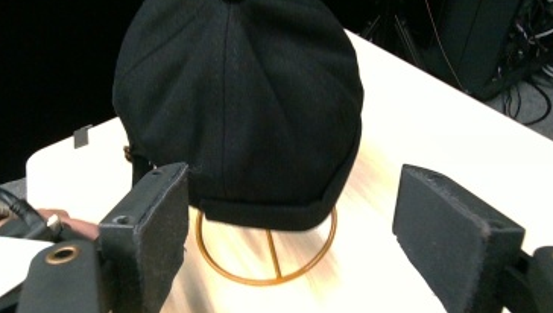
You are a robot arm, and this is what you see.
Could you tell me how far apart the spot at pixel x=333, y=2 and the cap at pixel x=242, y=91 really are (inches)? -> ~52.7 in
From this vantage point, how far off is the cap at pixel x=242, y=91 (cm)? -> It's roughly 17.1 cm from the lens.
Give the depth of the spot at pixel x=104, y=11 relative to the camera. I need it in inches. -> 37.5 in from the camera.
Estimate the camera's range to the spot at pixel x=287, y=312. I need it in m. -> Estimated at 0.301 m.
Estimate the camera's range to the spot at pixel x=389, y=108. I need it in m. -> 0.468 m.
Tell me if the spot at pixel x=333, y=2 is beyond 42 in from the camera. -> yes
